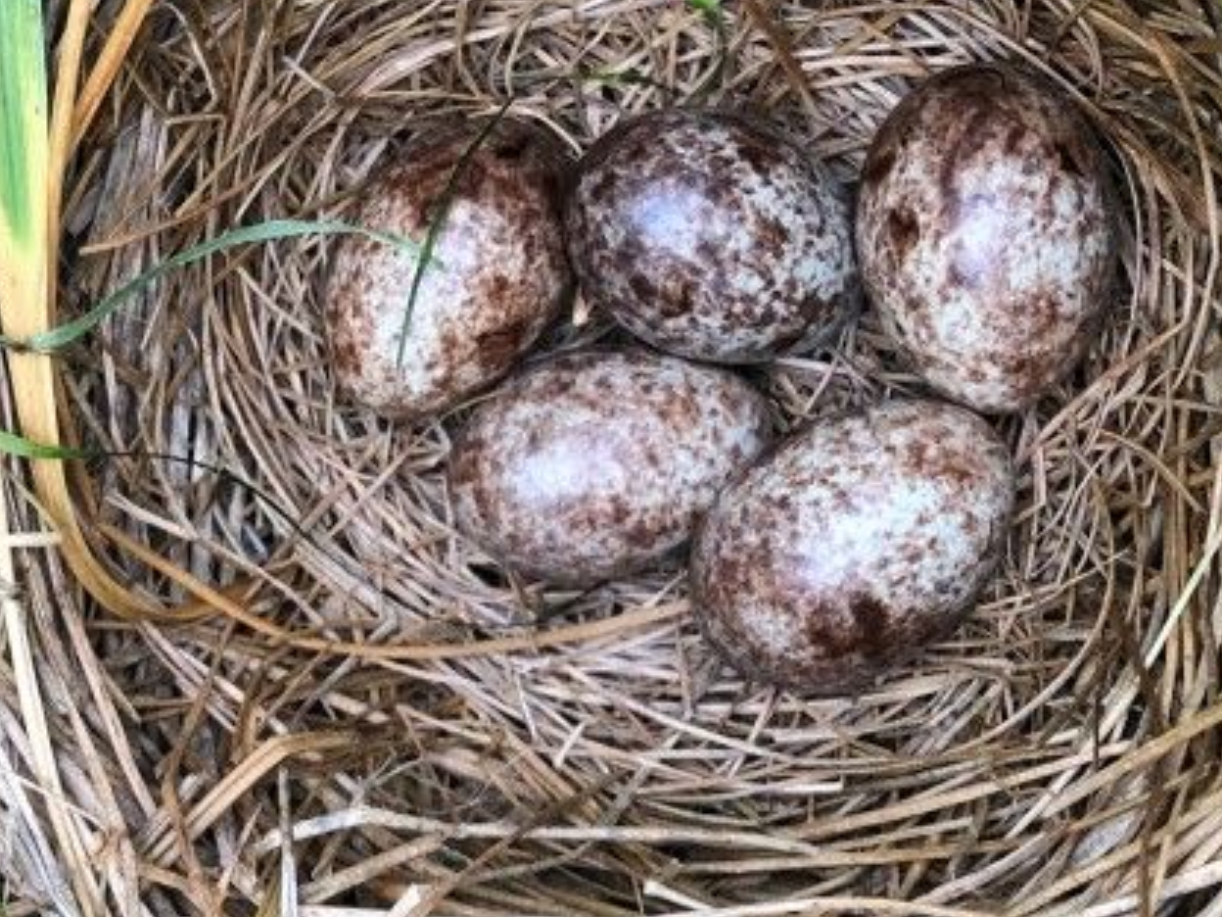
measured distance the brown speckled egg @ [985, 236] to the nest cup @ [606, 703] (mm) = 40
distance camera to the brown speckled egg @ [985, 236] (mm) = 195
depth at the spot at [160, 192] (mm) = 199
camera depth of the nest cup @ [606, 703] (mm) = 207
lens-to-spot at [586, 586] distance (mm) = 210
d(the spot at [298, 142], the spot at [207, 662]) (mm) = 34
range to the spot at [207, 662] (mm) = 197
camera depth of the spot at [298, 142] (mm) = 206
